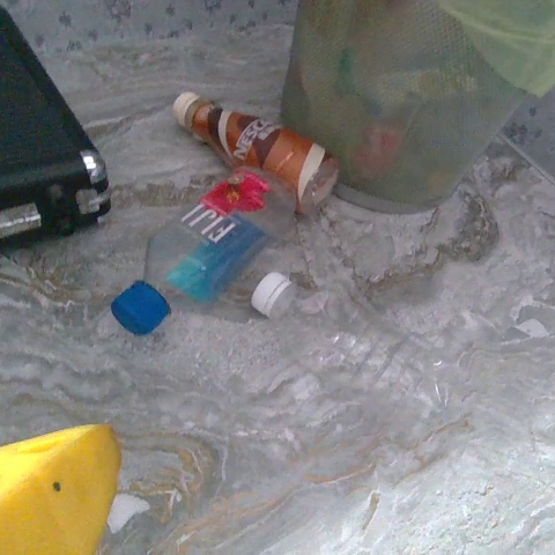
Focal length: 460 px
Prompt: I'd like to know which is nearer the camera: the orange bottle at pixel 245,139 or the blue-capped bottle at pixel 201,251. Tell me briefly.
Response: the blue-capped bottle

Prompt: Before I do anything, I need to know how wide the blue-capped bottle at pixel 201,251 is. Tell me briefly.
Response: It's about 2.5 inches across.

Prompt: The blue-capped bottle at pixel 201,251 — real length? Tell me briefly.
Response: It's 6.1 inches long.

